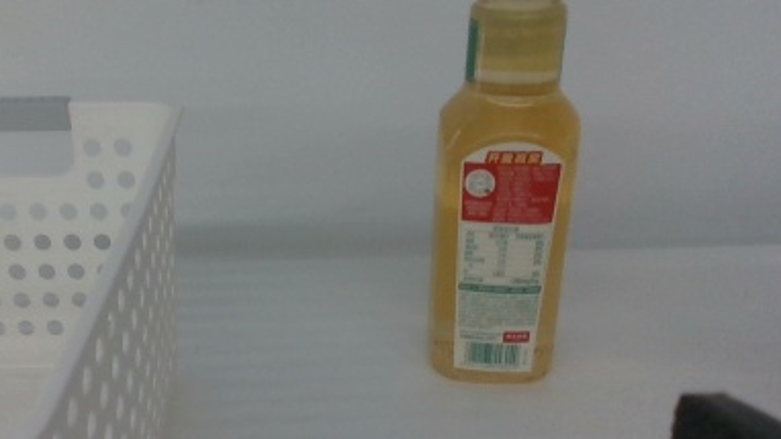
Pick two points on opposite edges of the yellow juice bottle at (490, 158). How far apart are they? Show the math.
Real span ≈ 6.0 cm
Edge pixels: (437, 156), (576, 163)
Span in pixels = √((576 - 437)² + (163 - 156)²) = 139 px
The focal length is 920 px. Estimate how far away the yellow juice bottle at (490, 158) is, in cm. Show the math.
Depth = focal length × real span / span in pixels = 920 × 6.0 / 139 = 39.7 cm
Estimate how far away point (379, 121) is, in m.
0.605
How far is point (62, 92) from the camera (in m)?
0.594
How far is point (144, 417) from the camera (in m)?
0.365
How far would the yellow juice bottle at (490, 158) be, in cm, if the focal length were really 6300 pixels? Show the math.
Depth = focal length × real span / span in pixels = 6300 × 6.0 / 139 = 271.9 cm
